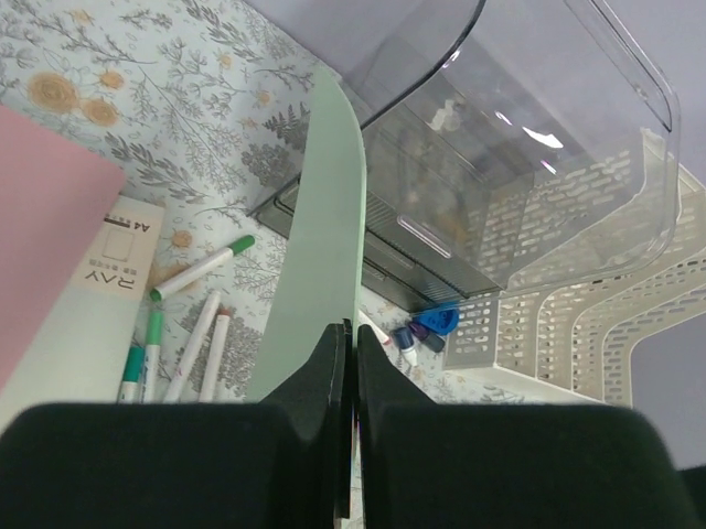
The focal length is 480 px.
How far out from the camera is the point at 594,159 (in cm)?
35.0

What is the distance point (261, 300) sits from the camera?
51.4cm

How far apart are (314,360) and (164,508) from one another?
7.9cm

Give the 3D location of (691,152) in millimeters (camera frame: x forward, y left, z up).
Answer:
(629, -457, 151)

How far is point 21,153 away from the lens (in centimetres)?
40.4

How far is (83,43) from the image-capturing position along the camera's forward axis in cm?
46.8

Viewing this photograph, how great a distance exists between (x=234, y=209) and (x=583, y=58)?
14.15 inches

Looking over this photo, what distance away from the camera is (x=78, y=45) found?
1.525 ft

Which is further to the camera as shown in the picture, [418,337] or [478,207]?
[418,337]

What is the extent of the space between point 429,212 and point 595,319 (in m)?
0.45

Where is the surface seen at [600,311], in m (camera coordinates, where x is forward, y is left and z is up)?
(0.723, -0.383, -0.073)

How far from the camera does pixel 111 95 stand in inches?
18.59

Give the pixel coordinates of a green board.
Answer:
(327, 243)

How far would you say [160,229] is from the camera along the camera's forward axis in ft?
1.54

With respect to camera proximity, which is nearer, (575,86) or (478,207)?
(575,86)

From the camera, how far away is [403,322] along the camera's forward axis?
24.36 inches

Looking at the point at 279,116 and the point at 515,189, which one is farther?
the point at 279,116

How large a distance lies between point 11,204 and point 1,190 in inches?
0.53
